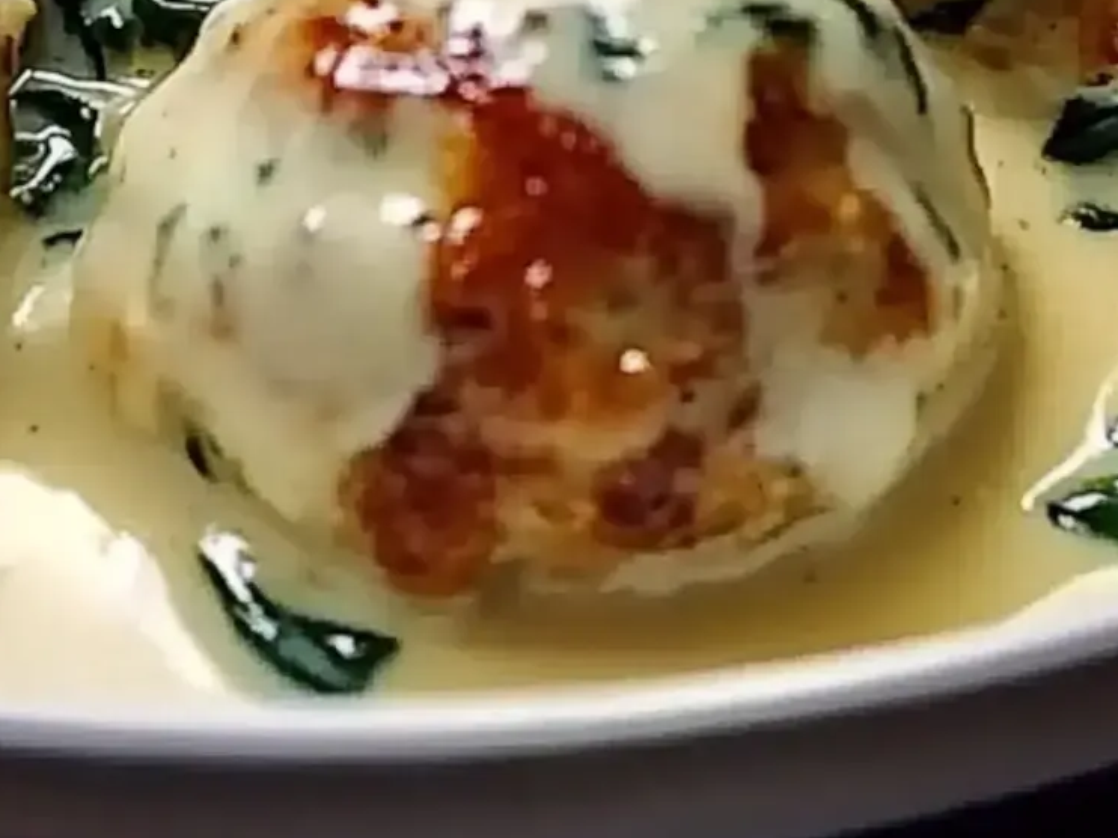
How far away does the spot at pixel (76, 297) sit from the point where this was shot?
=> Estimated at 0.285 m.
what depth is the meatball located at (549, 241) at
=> Estimated at 0.268 m.
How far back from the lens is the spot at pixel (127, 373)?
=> 0.280 m from the camera.
